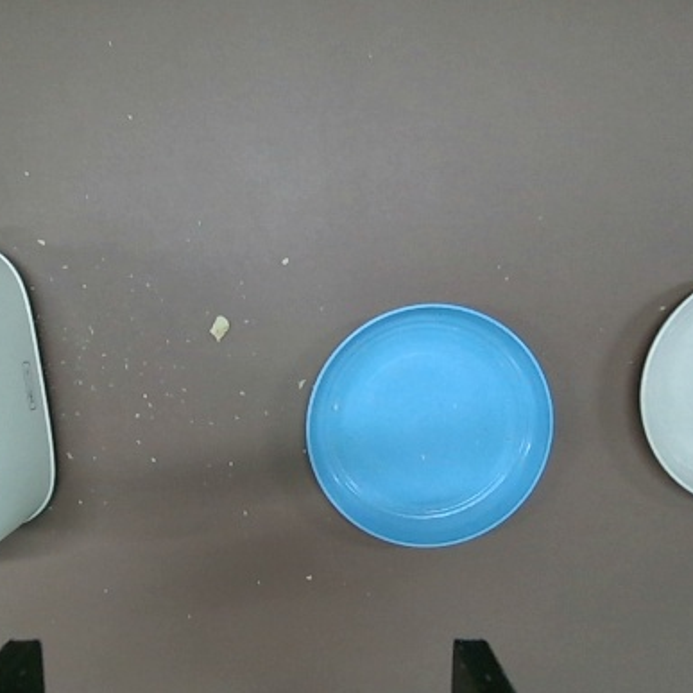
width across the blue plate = 0.197 m
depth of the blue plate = 0.570 m
